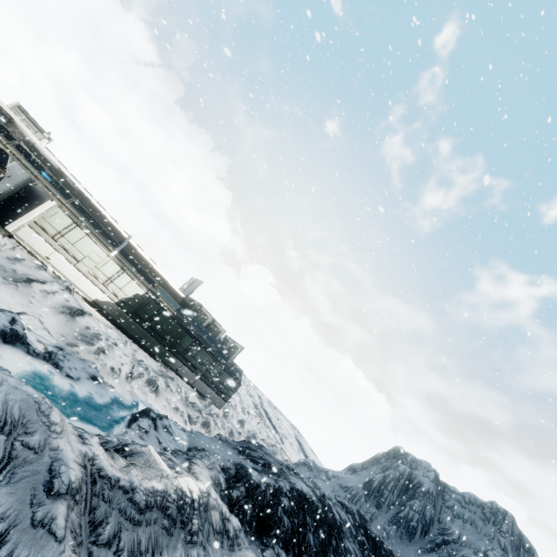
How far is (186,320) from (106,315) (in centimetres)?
499

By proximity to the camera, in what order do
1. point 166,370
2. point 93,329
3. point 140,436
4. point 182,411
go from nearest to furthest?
point 140,436
point 93,329
point 182,411
point 166,370

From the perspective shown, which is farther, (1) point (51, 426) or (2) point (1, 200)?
(2) point (1, 200)

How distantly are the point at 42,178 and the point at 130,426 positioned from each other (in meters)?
14.4

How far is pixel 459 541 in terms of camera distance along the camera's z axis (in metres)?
23.0

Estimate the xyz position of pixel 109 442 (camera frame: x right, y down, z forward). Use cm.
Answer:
(-379, 367, 623)

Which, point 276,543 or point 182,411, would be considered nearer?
point 276,543

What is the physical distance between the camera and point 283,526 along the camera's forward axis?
10.3 metres

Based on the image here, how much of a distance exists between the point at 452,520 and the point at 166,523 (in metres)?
31.6

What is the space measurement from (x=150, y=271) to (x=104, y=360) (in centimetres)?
928

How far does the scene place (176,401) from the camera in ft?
54.0

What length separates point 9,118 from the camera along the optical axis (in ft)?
52.3

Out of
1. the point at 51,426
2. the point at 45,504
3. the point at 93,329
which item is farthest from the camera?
the point at 93,329

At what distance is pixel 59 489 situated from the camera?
3.66 m

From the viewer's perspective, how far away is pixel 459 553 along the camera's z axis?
2036 cm

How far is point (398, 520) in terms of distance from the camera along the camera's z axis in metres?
24.0

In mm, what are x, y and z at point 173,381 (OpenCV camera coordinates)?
(-6543, 6434, 17375)

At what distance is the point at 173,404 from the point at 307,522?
355 inches

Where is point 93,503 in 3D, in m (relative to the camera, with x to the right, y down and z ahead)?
(-2.81, 3.42, 4.24)

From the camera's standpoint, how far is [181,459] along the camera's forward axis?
9242 millimetres

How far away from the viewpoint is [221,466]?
11664 millimetres

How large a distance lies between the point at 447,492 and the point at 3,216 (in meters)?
41.7
